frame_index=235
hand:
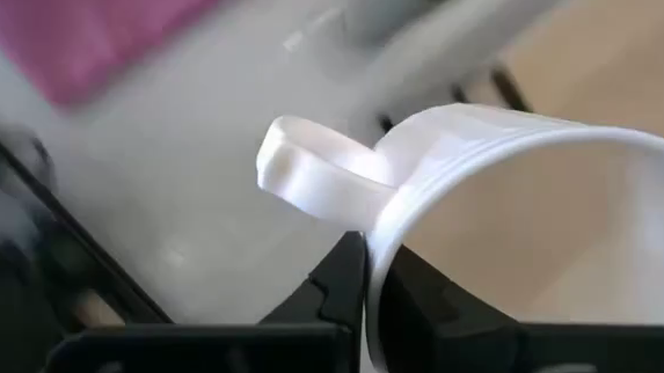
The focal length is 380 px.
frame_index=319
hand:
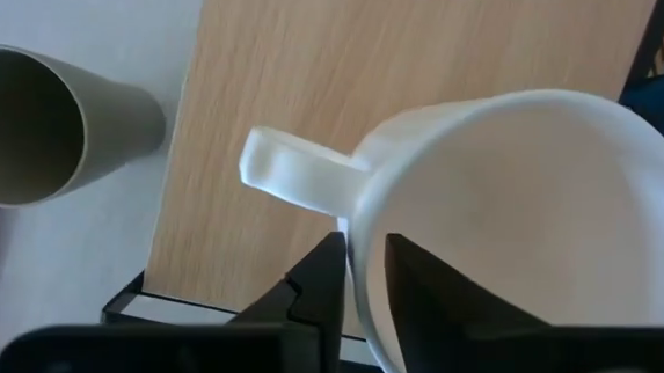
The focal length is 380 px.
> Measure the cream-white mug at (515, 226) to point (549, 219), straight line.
Approximately 1.1 centimeters.
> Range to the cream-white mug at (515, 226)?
13.5 centimeters or so.
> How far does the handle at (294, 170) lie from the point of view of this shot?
I'd estimate 10.2 centimeters.
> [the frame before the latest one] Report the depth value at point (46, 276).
That's 25.7 centimeters.
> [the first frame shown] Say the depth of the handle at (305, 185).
Roughly 10.4 centimeters.
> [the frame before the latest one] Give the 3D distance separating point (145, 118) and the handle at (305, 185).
My estimate is 28.1 centimeters.
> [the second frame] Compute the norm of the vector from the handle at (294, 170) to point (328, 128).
Looks like 7.7 centimeters.
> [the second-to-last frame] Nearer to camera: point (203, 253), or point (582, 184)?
It's point (582, 184).
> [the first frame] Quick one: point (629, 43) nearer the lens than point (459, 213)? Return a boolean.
false
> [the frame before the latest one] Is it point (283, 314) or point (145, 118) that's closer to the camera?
point (283, 314)
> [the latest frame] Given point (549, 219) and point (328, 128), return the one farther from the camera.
Point (328, 128), it's more distant.
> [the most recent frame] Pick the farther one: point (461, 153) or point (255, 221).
That's point (255, 221).
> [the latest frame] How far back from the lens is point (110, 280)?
33.0 centimeters from the camera.
